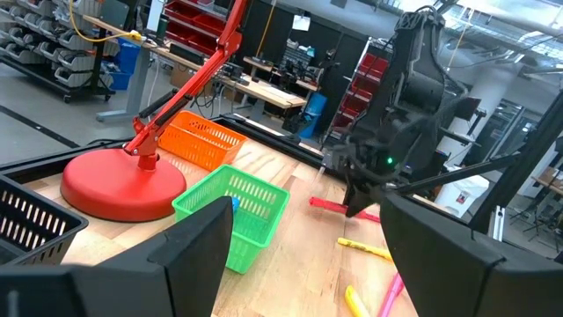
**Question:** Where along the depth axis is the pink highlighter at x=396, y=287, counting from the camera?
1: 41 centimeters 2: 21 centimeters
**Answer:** 1

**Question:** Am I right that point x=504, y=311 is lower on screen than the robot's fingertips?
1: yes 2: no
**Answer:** 1

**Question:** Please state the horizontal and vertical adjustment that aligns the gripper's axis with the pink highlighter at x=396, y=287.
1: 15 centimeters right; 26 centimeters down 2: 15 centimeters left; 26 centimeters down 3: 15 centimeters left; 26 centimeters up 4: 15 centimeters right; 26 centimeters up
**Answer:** 1

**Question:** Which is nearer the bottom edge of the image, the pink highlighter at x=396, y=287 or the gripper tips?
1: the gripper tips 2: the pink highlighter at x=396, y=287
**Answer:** 2

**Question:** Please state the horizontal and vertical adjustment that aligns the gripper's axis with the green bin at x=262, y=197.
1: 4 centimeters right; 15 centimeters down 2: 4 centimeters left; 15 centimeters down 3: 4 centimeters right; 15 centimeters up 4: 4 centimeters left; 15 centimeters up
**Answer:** 2

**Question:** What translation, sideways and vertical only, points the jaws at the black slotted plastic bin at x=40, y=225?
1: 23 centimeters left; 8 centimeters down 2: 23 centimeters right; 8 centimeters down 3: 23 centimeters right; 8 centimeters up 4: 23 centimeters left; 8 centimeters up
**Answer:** 1

